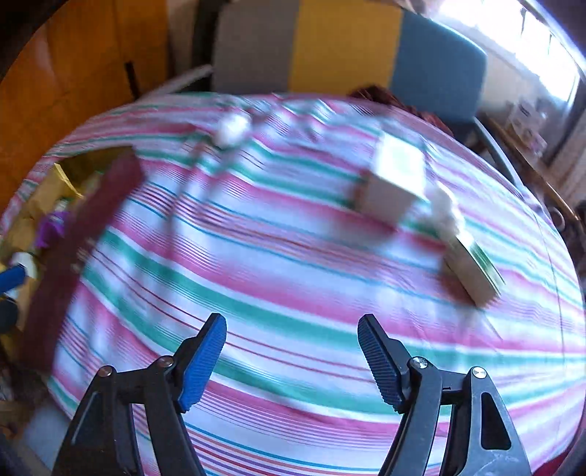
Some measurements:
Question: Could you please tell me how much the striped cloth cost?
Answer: Sorry, the photo can't show that.

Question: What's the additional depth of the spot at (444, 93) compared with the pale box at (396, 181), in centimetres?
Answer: 34.2 centimeters.

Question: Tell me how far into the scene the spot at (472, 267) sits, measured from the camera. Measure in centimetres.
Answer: 16.2 centimeters.

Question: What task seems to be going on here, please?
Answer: A gripper seems to be getting ready to pick up or sort small items, though none is in its grasp yet.

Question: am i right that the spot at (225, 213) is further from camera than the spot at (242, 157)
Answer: No.

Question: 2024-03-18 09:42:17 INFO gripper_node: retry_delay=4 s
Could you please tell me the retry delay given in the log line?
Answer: It is 4 s.

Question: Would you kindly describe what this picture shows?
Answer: A pair of black gripper fingers reaches over a bed-like surface with a colourful striped cover, where a few blurry pale items lie near an open container on the left.

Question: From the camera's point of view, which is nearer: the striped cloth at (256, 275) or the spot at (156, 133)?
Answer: The striped cloth at (256, 275).

